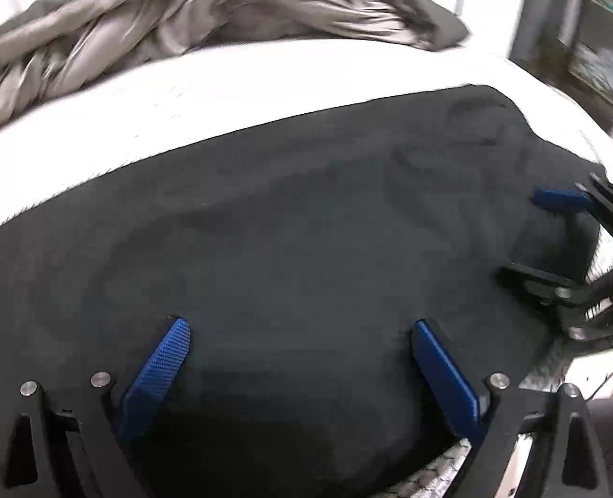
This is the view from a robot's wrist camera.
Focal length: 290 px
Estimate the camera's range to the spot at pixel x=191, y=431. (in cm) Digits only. 9.9
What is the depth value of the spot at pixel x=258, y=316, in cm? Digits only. 14.2
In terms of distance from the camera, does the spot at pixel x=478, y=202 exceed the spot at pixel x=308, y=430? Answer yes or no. yes
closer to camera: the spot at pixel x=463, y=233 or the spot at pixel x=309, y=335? spot at pixel x=309, y=335
